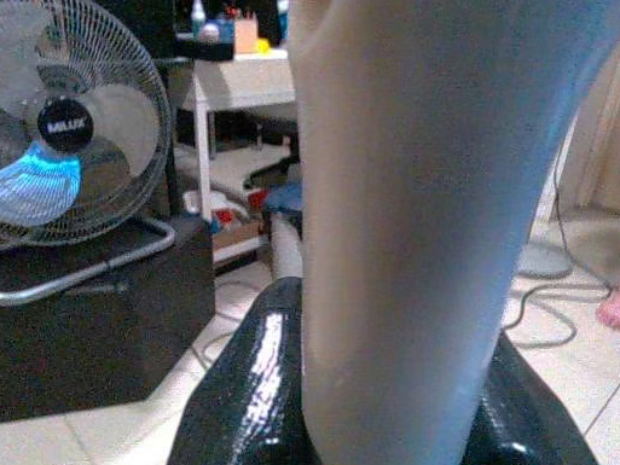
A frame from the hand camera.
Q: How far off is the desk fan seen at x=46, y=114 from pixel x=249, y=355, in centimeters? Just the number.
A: 89.2
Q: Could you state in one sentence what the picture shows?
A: The picture shows a large, pale, smooth object close to the camera in a tiled room, with a fan, a white table and loose cables in the background.
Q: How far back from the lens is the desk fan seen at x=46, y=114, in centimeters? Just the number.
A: 82.0
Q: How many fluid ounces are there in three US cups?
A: There are 24 US fluid ounces in three US cups.
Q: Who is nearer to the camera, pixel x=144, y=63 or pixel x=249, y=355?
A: pixel x=249, y=355
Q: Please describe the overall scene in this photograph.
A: The photograph shows a cluttered indoor room with a pale tiled floor, seen from behind a large, pale, smooth object that fills much of the foreground. A metal fan rests on a dark box-like surface to the left, and a white table holding various small items stands behind it. Cables lie across the floor on the right.
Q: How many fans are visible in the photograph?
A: There is one fan visible.
